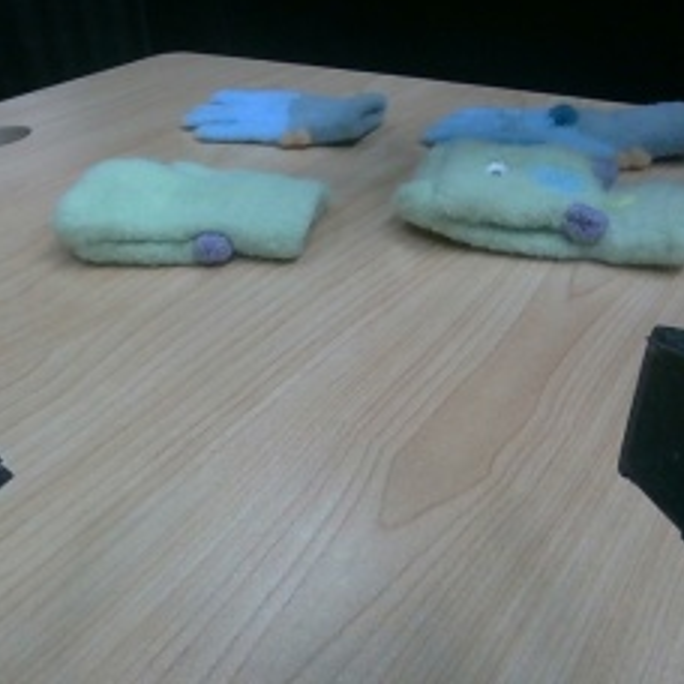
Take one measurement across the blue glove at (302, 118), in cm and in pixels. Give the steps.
Physical span: about 12.9 cm
Opposite edges: (184, 118), (382, 118)
Span in pixels = 382 - 184 = 198 px
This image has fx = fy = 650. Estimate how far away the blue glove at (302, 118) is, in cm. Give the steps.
Distance from the camera = focal length * physical span / span in pixels = 650 * 12.9 / 198 = 42.3 cm
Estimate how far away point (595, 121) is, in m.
0.345
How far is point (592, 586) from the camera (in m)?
0.142
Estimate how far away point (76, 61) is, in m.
1.448
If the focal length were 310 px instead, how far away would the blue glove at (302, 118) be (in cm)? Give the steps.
Distance from the camera = focal length * physical span / span in pixels = 310 * 12.9 / 198 = 20.2 cm
